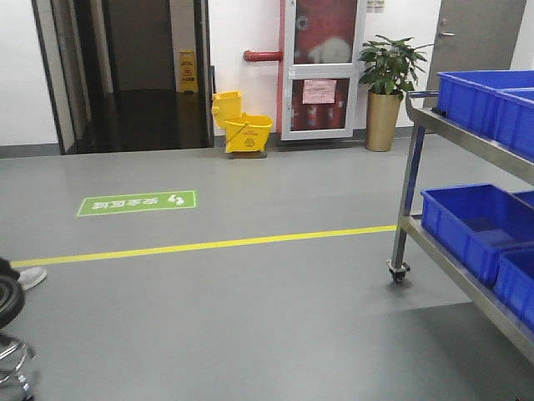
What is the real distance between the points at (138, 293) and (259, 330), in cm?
67.6
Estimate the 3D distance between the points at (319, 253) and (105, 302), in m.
1.143
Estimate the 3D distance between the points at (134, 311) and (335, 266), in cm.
103.6
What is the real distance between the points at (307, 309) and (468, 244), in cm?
76.0
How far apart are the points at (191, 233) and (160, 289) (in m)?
0.493
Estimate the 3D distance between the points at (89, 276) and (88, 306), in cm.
20.5
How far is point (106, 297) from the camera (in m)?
1.964
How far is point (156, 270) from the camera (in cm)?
220.0
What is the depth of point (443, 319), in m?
1.827
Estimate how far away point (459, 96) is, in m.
1.518
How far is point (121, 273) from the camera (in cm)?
218.5
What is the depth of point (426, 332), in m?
1.779
